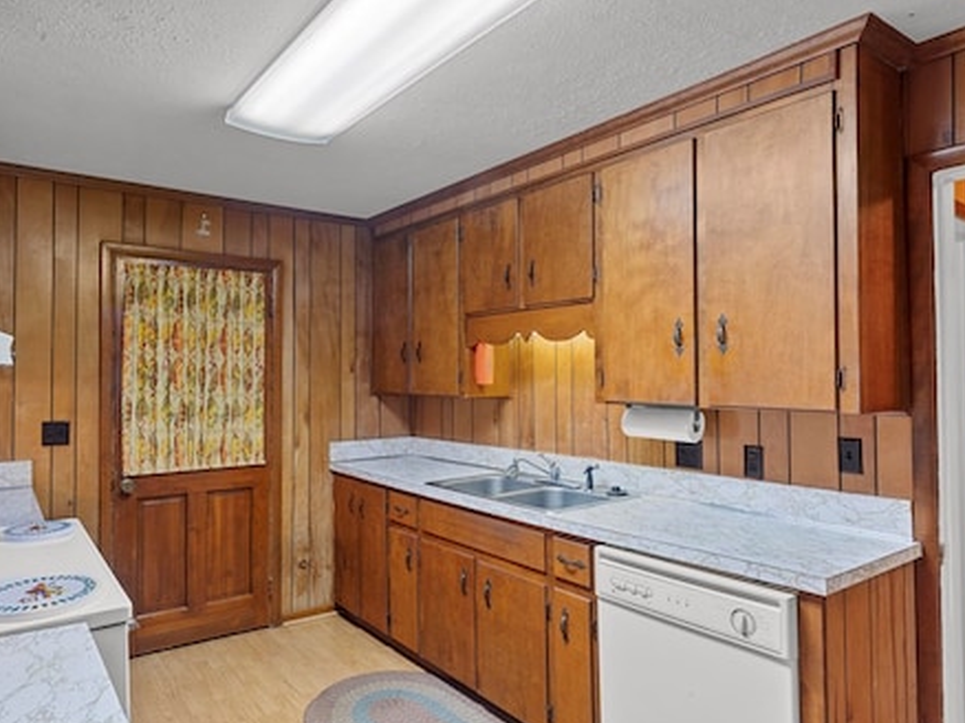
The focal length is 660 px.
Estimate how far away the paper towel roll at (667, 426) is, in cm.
248.6
